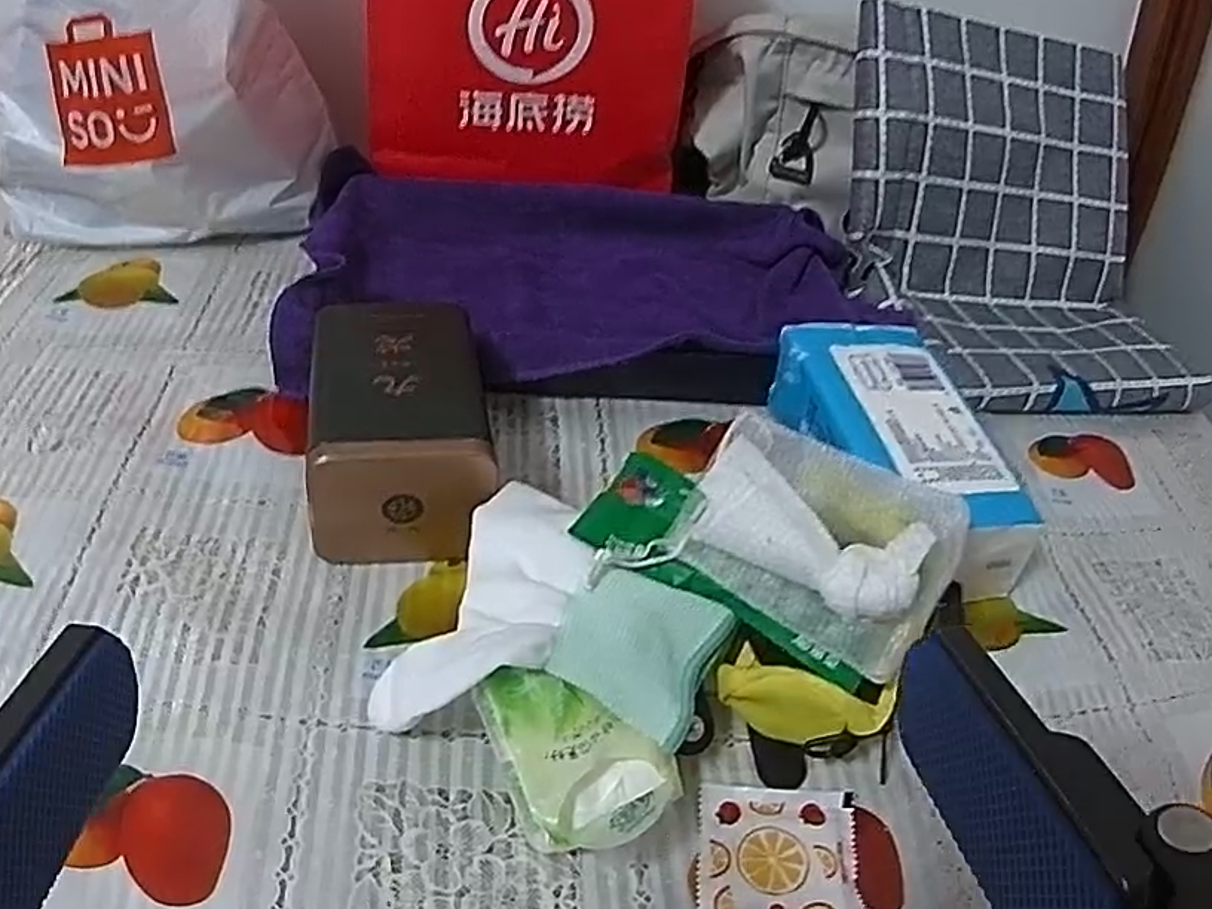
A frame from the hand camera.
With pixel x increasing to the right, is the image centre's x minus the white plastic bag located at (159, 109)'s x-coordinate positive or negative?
positive
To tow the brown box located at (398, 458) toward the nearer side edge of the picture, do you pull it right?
no
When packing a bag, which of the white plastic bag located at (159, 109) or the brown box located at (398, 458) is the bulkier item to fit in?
the white plastic bag
